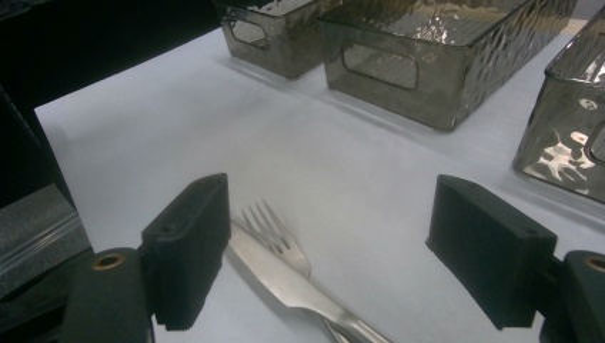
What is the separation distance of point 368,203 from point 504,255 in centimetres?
16.0

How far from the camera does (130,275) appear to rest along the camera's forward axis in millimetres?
60

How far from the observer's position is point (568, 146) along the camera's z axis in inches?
7.39

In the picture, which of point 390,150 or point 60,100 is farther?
point 60,100

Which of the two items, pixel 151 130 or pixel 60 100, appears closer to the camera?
pixel 151 130

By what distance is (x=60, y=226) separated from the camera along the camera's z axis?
1248 millimetres

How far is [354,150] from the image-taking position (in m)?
0.272

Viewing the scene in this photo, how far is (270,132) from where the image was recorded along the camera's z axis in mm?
313

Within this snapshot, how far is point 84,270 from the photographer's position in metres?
0.060

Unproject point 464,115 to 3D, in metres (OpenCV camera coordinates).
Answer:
(0.140, -0.049, 0.267)

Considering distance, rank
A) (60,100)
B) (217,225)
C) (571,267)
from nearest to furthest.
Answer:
(571,267) < (217,225) < (60,100)

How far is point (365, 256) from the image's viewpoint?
20.0cm

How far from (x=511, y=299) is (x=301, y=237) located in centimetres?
15.8

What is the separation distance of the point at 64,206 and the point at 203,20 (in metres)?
0.986

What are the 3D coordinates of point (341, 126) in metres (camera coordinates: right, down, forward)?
(0.038, -0.043, 0.299)

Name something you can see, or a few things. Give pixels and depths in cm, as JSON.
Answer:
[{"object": "fork", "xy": [274, 232], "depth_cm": 22.4}]

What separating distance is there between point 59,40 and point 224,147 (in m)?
0.984

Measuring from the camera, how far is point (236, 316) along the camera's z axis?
18.7 cm
